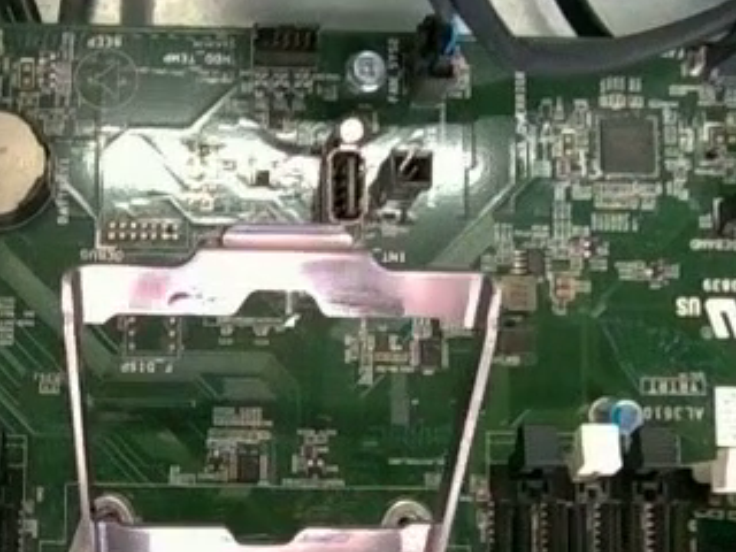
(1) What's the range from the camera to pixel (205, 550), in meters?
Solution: Approx. 0.159 m
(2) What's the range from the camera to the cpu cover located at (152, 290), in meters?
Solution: Approx. 0.125 m
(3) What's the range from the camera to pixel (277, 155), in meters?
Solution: Approx. 0.179 m
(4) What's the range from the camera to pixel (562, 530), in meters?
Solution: Approx. 0.171 m
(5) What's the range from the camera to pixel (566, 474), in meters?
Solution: Approx. 0.168 m
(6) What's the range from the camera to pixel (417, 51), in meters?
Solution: Approx. 0.179 m
